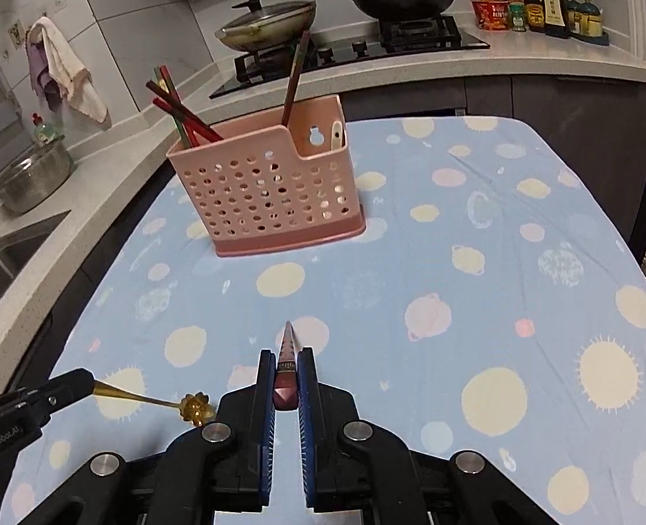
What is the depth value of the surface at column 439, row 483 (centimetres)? About 6.5 centimetres
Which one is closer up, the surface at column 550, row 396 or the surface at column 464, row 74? The surface at column 550, row 396
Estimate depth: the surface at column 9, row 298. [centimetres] About 39.4 centimetres
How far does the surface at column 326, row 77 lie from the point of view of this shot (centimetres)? About 74.0 centimetres
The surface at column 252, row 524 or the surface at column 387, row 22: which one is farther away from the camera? The surface at column 387, row 22
